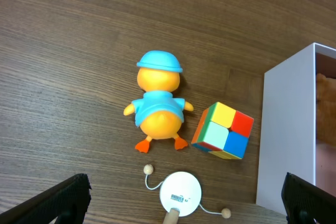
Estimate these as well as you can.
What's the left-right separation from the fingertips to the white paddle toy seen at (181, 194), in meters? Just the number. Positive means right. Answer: -0.006
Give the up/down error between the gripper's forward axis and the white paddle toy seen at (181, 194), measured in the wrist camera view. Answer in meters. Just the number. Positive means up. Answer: -0.118
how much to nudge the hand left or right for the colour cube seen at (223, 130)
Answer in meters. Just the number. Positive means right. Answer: 0.040
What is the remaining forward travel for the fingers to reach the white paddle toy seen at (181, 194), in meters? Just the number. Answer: 0.099
